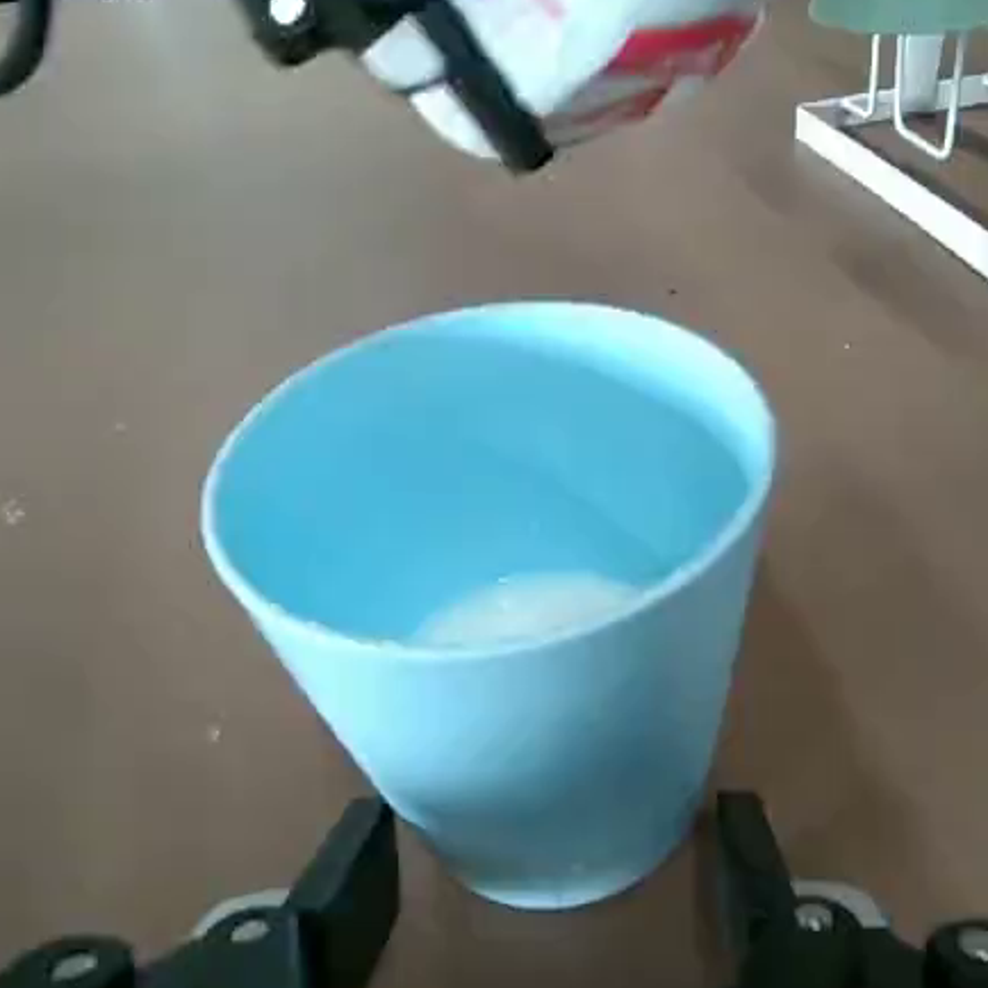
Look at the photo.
vertical gripper-frame offset to the blue cup @ [540, 647]?
Options: up by 4.8 centimetres | down by 4.8 centimetres
Answer: up by 4.8 centimetres
